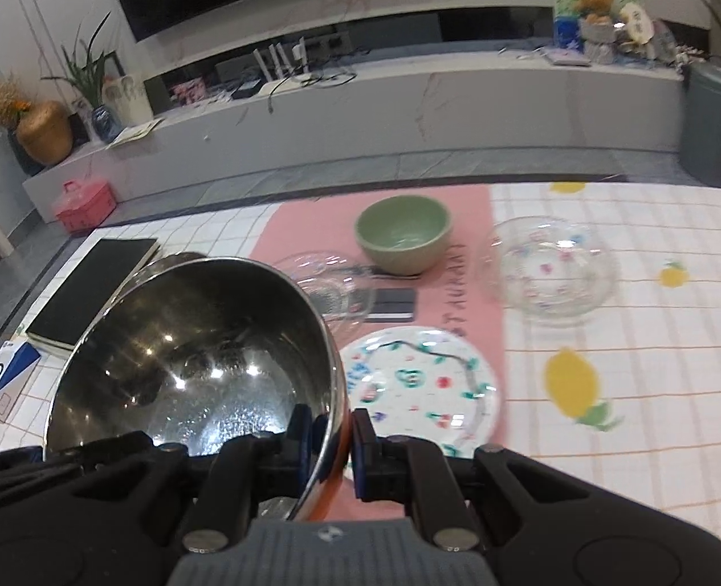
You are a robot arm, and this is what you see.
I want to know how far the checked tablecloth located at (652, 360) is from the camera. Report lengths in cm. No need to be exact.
About 31 cm.
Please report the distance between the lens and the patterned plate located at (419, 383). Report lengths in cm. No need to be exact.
The camera is 34 cm from the patterned plate located at (419, 383).
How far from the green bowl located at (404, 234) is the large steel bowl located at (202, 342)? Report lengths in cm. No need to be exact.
33 cm
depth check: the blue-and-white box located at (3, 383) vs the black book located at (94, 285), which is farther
Farther: the black book
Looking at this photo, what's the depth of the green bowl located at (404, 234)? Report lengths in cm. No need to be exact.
46 cm or so.
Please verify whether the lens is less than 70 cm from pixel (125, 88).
no
